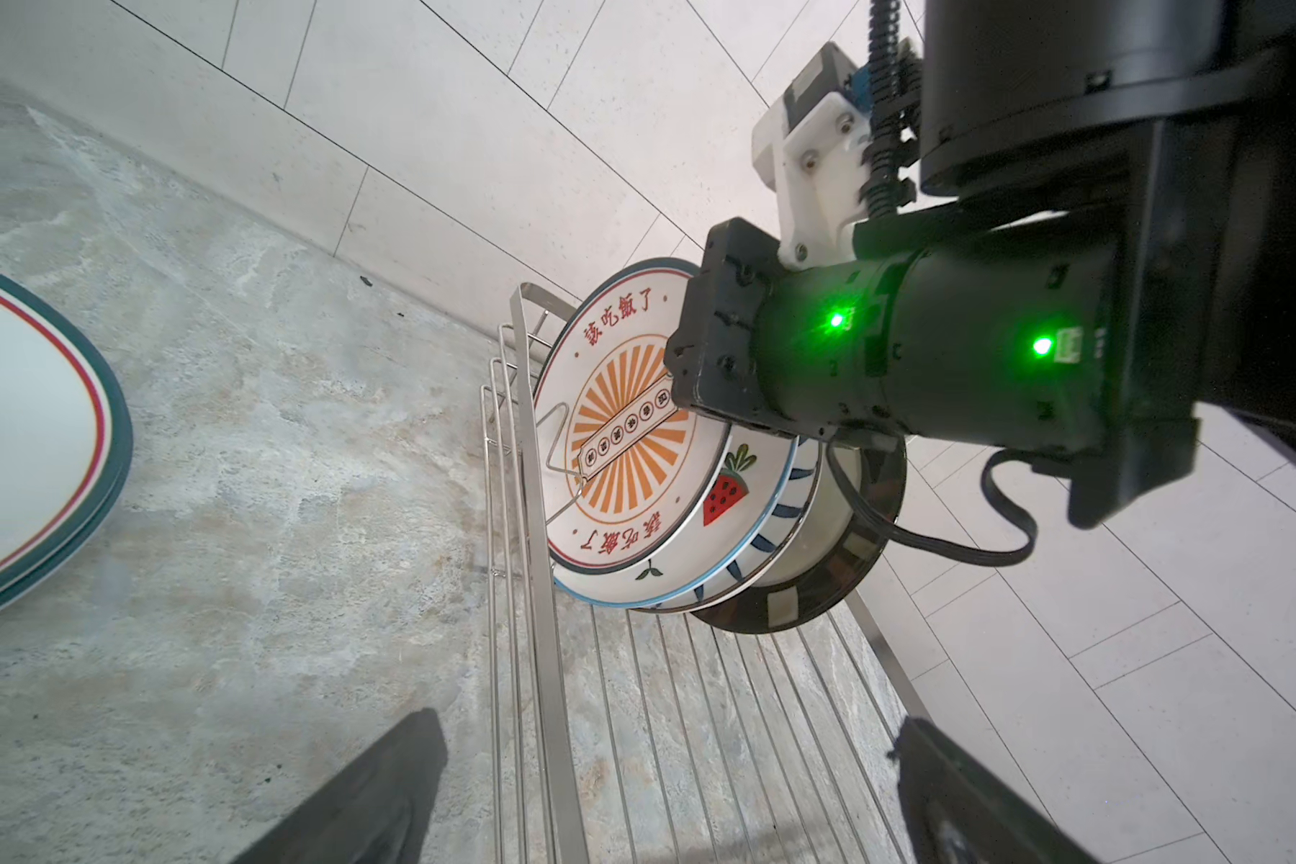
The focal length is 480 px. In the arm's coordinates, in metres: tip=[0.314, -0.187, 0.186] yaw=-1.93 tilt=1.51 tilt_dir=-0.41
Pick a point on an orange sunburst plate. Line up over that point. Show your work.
Orange sunburst plate: pixel (621, 448)
Going straight down, the gripper lands: below the image
Gap right in the image ≈ 0.017 m
Gap up in the image ≈ 0.209 m
Image right, in the arm's axes = (cos(yaw), sin(yaw)) = (cos(-1.93), sin(-1.93)) = (-0.352, -0.936)
Image up, in the arm's axes = (-sin(yaw), cos(yaw)) = (0.936, -0.352)
Move = gap right · image right + gap up · image up = 0.017 · (-0.352, -0.936) + 0.209 · (0.936, -0.352) = (0.190, -0.089) m
Goal = tip + move = (0.314, -0.187) + (0.190, -0.089) = (0.504, -0.276) m
Distance to move = √(0.190² + (-0.089)²) = 0.210 m
Lined up before the move (within 0.02 m)? 0.210 ≥ 0.02, so no
